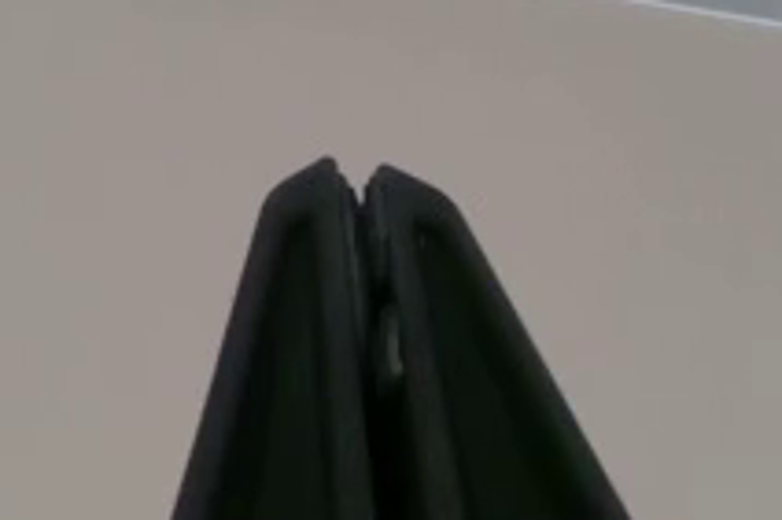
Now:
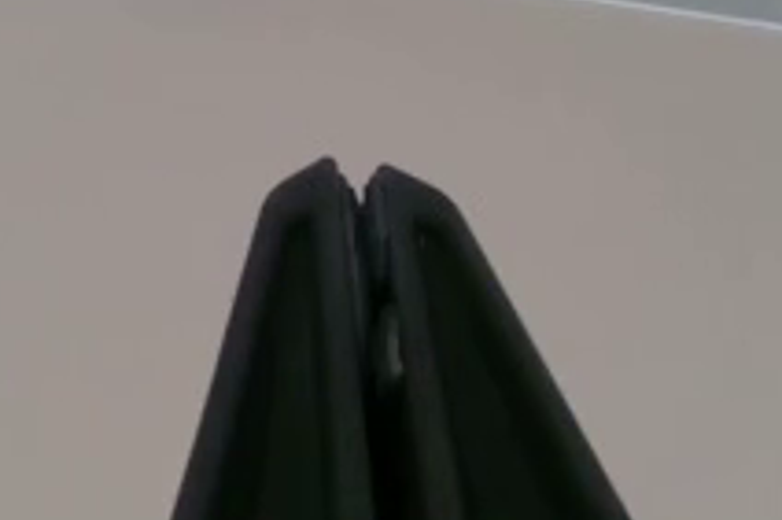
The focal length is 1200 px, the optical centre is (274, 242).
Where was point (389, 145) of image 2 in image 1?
[385, 145]
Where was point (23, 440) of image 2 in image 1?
[11, 428]
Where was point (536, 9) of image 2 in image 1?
[531, 3]
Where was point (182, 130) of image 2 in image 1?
[174, 119]
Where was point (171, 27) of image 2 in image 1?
[164, 15]
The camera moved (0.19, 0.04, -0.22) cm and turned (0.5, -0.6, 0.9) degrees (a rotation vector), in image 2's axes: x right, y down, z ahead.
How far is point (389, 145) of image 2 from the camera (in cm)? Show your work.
In image 1: (385, 145)
Lens distortion: small
With the camera's turn undone = (385, 145) rotated by (-0.5, 0.6, -0.9) degrees = (396, 154)
Parallax in y = 154 − 145 = 9 px, too small to triangulate
Estimated depth ≈ 55.4 cm
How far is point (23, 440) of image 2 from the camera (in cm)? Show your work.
In image 1: (11, 428)
Lens distortion: small
With the camera's turn undone = (11, 428) rotated by (-0.5, 0.6, -0.9) degrees = (27, 442)
Parallax in x = 27 − 23 = 4 px, too small to triangulate
Estimated depth ≈ 41.7 cm
